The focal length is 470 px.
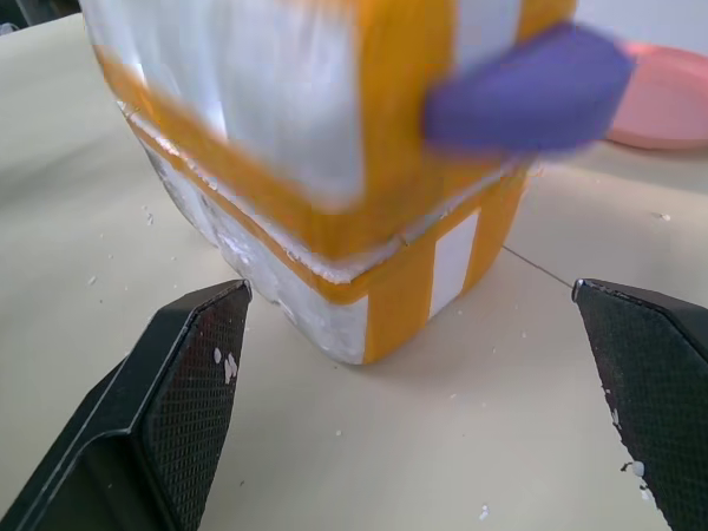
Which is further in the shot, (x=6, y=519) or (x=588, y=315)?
(x=588, y=315)

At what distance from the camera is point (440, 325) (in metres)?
0.294

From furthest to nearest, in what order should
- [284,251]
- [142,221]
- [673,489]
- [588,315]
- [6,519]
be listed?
1. [142,221]
2. [284,251]
3. [588,315]
4. [673,489]
5. [6,519]

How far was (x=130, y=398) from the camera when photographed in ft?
0.197

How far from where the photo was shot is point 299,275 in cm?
22.8

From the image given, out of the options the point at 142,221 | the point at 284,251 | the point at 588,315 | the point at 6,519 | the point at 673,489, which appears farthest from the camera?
the point at 142,221

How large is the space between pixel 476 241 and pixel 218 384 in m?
0.212

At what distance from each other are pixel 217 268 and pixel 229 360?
26.0cm

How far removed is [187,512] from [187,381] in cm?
1.9

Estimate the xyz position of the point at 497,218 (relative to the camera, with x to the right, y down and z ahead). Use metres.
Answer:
(0.082, -0.027, 0.270)

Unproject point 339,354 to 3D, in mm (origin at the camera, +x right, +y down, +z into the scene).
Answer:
(-9, 51, 268)

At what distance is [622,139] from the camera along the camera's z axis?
409 millimetres

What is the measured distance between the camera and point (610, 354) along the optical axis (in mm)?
89

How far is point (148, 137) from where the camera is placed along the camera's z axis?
26.7 cm

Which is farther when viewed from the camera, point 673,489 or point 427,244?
point 427,244

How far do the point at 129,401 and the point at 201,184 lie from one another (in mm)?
206

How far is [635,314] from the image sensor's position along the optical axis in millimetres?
82

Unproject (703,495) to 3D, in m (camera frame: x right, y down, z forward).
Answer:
(0.049, 0.032, 0.065)

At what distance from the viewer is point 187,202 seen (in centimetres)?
30.3

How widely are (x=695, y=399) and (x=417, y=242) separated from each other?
0.155 m

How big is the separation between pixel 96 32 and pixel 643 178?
39.7cm

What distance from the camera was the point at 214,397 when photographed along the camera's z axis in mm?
77
